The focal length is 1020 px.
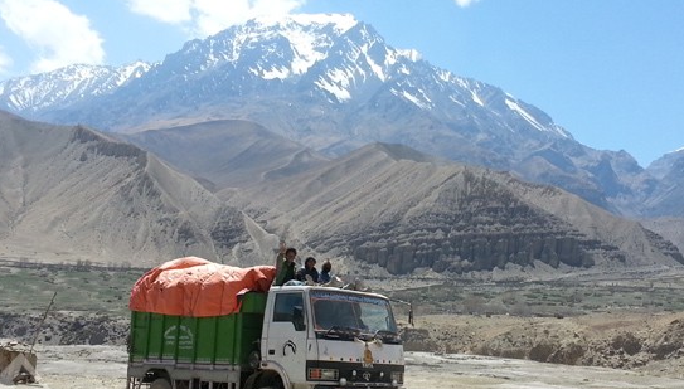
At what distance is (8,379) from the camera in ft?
115

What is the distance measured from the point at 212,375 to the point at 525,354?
177ft

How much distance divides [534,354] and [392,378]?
53164 millimetres

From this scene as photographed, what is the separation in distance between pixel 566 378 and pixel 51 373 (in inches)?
987

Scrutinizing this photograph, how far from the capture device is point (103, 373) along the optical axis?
49780 mm

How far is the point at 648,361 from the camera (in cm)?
5774

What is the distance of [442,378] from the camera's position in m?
50.1

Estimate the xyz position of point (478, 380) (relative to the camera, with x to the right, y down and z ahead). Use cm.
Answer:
(656, 899, 4901)

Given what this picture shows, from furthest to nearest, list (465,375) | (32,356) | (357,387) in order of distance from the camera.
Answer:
(465,375)
(32,356)
(357,387)

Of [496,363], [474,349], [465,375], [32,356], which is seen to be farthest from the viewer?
[474,349]

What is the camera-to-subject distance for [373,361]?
672 inches

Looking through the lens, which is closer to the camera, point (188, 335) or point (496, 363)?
point (188, 335)

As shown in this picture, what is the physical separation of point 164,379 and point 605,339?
48.9m

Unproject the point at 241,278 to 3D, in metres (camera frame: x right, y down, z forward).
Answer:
(-1.77, 1.49, 18.02)

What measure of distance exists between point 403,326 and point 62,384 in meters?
18.4

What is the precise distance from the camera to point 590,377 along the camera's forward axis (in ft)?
170

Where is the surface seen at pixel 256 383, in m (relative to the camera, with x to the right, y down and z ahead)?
(-1.47, 3.26, 17.72)

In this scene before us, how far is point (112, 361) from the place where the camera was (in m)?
59.1

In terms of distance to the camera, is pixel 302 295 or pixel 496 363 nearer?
pixel 302 295

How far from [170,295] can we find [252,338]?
2249 mm

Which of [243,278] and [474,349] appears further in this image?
[474,349]

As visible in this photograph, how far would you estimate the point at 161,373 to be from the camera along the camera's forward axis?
64.2ft

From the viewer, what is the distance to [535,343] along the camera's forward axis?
6983 cm
